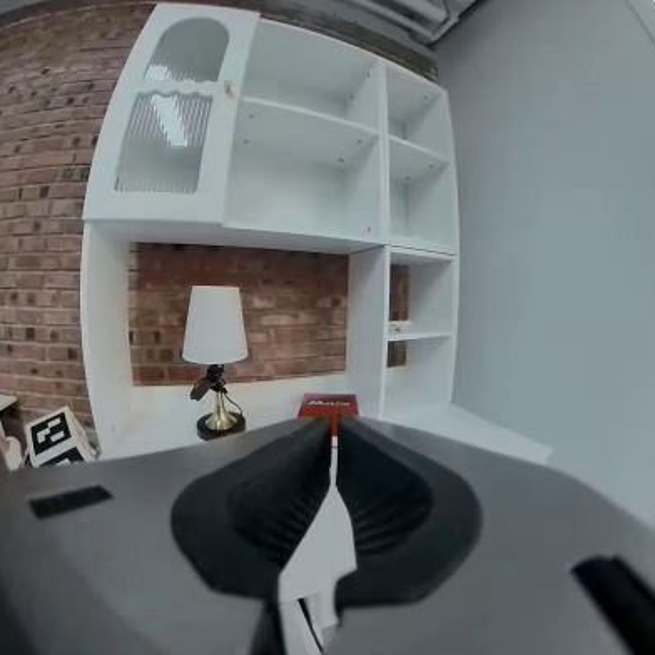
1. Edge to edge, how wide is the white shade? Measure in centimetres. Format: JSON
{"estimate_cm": 13.0}
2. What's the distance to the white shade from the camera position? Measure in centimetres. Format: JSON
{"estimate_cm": 53.8}
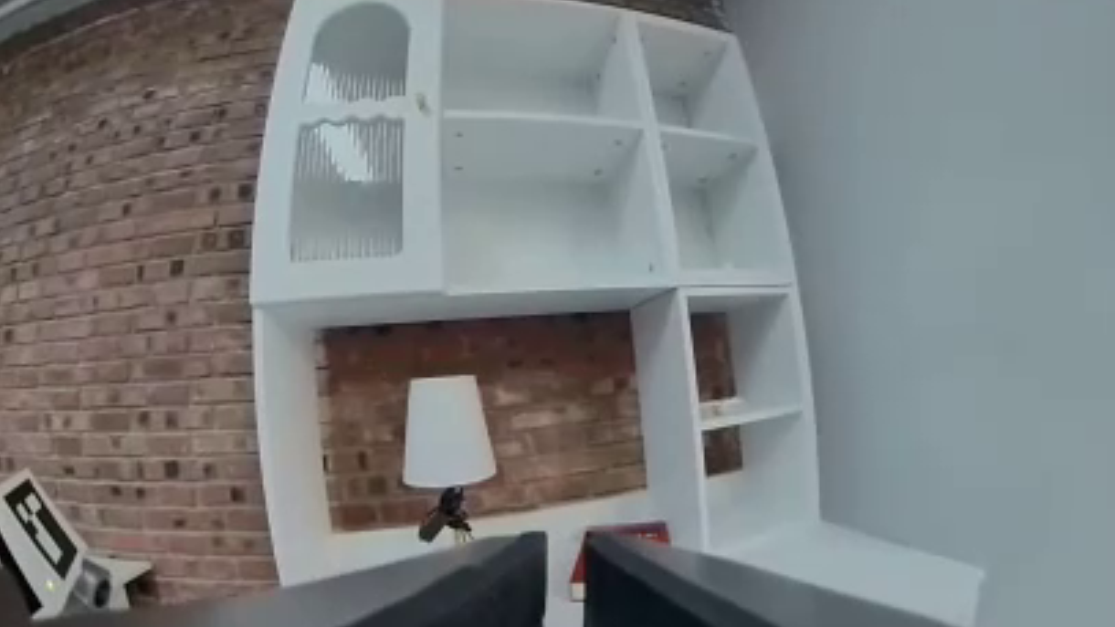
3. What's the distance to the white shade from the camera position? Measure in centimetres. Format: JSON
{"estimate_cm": 64.9}
